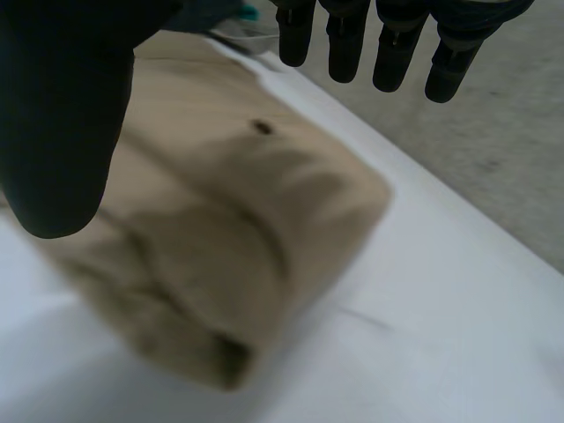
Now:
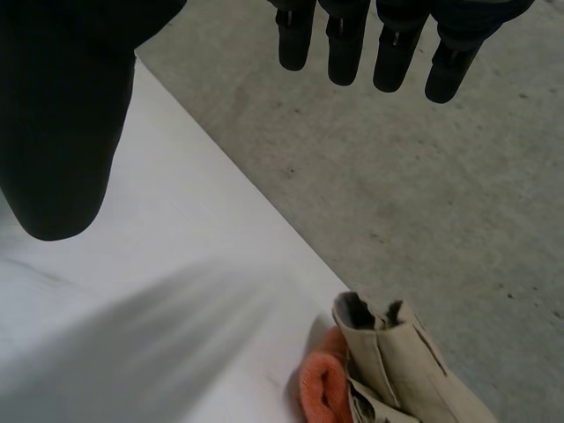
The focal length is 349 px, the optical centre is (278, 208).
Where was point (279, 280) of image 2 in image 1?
[530, 295]
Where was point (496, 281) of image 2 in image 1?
out of view
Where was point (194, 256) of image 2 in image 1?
[454, 279]
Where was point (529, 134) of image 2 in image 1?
out of view
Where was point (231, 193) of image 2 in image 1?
[437, 198]
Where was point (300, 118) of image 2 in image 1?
[499, 101]
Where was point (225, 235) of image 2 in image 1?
[461, 249]
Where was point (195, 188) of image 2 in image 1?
[411, 199]
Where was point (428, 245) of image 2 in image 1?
out of view
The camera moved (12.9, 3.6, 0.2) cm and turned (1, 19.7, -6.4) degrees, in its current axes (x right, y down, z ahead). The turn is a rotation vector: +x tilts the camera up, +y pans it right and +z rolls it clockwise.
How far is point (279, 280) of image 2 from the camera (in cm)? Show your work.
In image 1: (530, 295)
Lens distortion: small
With the camera's turn undone = (530, 295) rotated by (-1, -19.7, 6.4) degrees = (371, 305)
Parallax in x = 371 - 279 = 92 px
Pixels from centre = 371 - 278 = 93 px
Depth = (focal length * move right - pixels from centre * move ahead) / parallax = (349 * 12.9 - 93 * 0.2) / 92 = (4502.1 - 18.6) / 92 = 4483.5 / 92 = 48.7 cm
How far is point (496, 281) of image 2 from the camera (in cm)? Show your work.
In image 1: out of view, so can't triangulate
Depth ≈ 60.5 cm
